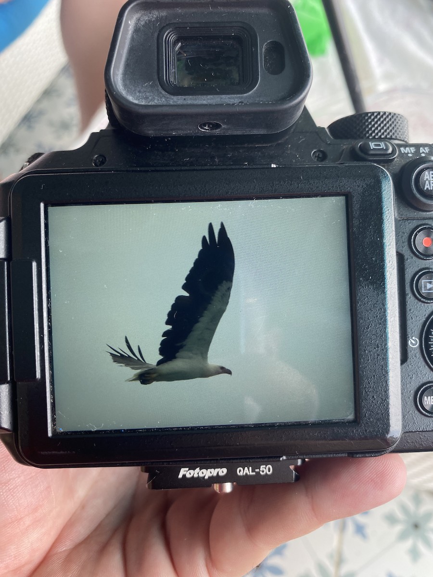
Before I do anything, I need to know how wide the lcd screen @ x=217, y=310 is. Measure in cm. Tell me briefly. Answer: Something like 6.5 centimetres.
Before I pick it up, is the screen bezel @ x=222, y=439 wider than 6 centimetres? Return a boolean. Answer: true
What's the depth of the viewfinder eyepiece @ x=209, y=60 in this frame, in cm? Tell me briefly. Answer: The camera is 15.2 centimetres from the viewfinder eyepiece @ x=209, y=60.
